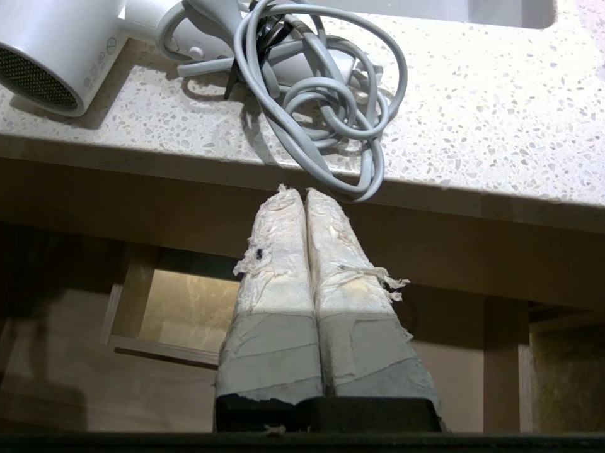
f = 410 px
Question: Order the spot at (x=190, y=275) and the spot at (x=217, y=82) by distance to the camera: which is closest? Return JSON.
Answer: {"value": "spot at (x=217, y=82)"}

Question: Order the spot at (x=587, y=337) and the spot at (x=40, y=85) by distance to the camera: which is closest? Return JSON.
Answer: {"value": "spot at (x=40, y=85)"}

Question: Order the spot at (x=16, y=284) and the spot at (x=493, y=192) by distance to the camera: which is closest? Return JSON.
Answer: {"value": "spot at (x=493, y=192)"}

